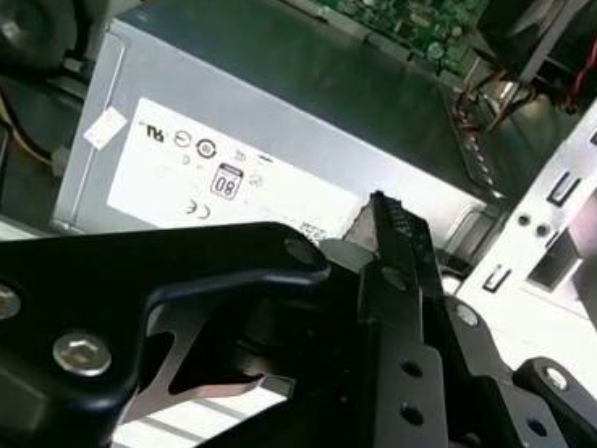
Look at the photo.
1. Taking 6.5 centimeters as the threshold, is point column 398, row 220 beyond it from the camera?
Yes
